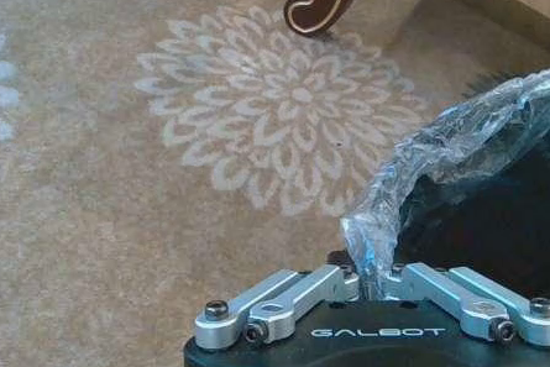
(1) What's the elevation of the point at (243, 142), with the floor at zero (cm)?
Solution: 0.0
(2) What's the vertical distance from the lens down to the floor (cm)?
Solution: 46.3
